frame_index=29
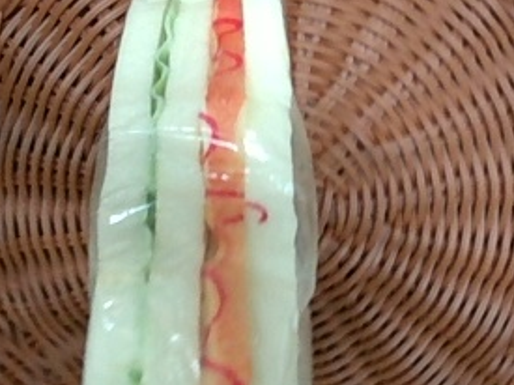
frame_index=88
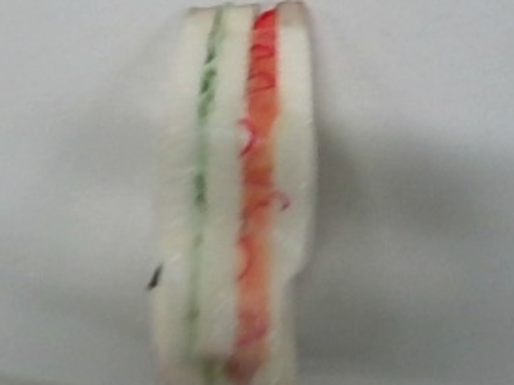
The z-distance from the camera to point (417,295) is 314 millimeters.
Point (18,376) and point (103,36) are 159 millimeters apart.
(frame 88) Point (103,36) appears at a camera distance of 286 millimeters.
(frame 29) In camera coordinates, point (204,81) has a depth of 193 millimeters.
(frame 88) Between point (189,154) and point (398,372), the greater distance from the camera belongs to point (398,372).
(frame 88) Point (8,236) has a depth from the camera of 310 millimeters.
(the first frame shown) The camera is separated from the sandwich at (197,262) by 169 millimeters.
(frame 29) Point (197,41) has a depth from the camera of 200 millimeters.
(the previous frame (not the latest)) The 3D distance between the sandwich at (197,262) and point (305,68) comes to 98 millimeters.
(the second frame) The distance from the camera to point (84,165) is 301 millimeters.
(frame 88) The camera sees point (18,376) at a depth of 329 millimeters.
